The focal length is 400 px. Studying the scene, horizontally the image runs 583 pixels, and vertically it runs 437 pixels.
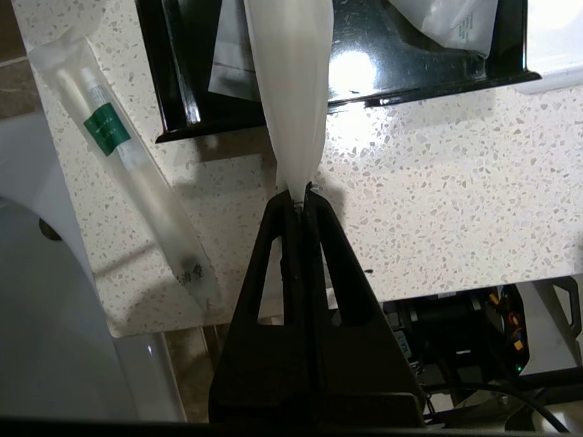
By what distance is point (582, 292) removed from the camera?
3.894 ft

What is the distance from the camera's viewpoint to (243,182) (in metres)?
0.282

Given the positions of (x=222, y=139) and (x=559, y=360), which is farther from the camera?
(x=559, y=360)

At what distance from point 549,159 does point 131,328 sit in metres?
0.326

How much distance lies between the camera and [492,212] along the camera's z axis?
27.9cm

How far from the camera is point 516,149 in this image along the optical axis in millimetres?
269

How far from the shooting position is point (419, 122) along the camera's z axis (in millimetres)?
269

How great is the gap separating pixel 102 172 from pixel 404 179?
0.711 ft

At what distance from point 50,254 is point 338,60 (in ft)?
3.090

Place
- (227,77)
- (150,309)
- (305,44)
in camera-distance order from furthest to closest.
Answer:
(150,309) → (227,77) → (305,44)

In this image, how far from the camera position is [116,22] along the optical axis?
0.860 ft

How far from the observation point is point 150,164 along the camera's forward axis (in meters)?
0.272

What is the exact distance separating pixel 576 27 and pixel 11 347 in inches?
48.51

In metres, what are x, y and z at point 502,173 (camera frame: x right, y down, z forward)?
(0.139, -0.030, 0.273)

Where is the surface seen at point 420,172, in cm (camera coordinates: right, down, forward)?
(8.6, -3.1, 27.5)

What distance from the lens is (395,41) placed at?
24.9 centimetres

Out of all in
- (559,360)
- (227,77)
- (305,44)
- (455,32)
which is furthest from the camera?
(559,360)

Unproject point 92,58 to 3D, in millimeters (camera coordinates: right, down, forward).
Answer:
(-137, -110, 263)

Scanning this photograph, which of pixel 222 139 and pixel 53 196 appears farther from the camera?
pixel 53 196

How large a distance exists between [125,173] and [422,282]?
0.225 m

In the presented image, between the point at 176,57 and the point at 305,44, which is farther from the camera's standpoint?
the point at 176,57

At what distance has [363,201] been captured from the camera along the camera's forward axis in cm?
28.1

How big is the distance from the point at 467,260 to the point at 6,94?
616mm
